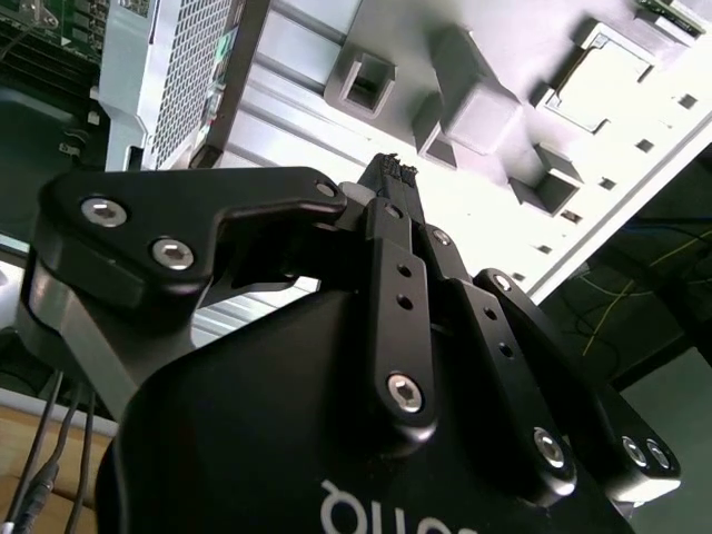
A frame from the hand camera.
Check which of pixel (313, 402) and pixel (664, 323) is farther from the camera.
Pixel (664, 323).
depth of pixel (215, 282)
Answer in cm.
9.7cm.
Tell me how far into the scene pixel (306, 117) sits, measured from the camera. Answer in cm.
35.4cm.
